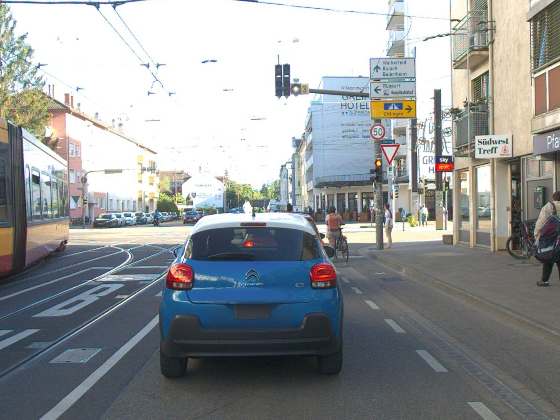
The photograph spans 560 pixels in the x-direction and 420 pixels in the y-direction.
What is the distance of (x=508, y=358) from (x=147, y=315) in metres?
5.21

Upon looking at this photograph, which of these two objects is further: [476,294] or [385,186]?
[385,186]

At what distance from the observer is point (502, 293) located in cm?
1022

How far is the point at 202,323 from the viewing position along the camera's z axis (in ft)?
18.0

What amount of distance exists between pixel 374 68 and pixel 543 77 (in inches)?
383

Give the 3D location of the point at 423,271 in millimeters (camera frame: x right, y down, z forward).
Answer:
(3239, 1336, 14247)

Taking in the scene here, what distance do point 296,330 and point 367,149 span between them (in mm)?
69628

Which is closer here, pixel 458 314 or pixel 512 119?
pixel 458 314

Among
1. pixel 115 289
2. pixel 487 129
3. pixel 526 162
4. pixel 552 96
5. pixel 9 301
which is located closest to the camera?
pixel 9 301

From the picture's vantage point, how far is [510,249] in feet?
52.6

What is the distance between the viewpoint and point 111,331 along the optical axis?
8.11 meters

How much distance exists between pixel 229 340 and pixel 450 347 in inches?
119

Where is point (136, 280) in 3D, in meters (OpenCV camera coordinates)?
(-3.11, 1.47, 14.12)

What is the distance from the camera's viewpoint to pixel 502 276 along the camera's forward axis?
12.5 metres

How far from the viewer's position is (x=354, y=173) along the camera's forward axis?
73913 millimetres

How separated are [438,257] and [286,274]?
1258 centimetres

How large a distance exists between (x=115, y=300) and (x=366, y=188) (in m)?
59.9

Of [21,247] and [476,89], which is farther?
[476,89]

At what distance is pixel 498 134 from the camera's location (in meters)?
17.3

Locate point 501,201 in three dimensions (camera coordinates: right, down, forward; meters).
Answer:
(6.55, -0.24, 18.50)

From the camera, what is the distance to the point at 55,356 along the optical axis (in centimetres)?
705

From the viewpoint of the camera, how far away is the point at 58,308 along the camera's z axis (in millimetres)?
10199

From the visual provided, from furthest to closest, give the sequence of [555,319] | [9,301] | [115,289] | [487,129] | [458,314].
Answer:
[487,129] → [115,289] → [9,301] → [458,314] → [555,319]
